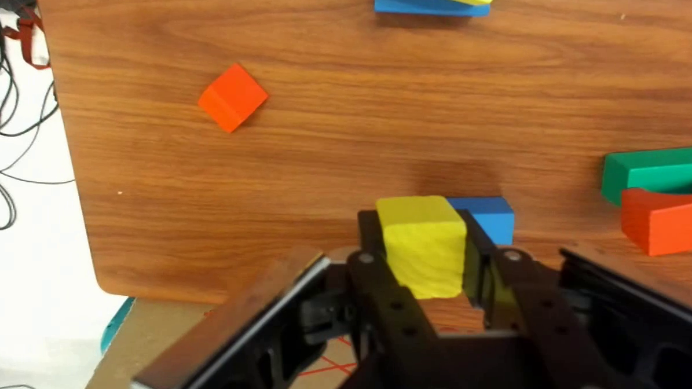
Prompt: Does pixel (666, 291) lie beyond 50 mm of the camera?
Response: Yes.

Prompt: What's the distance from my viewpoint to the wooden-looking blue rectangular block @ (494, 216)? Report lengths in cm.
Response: 28.8 cm.

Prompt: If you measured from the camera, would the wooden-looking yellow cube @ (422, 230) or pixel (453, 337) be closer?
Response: Pixel (453, 337).

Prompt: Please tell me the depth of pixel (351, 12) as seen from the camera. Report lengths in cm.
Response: 26.5 cm.

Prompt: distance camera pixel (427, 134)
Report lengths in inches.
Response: 11.6 in.

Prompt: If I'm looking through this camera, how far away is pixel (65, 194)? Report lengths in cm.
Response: 115.8 cm.

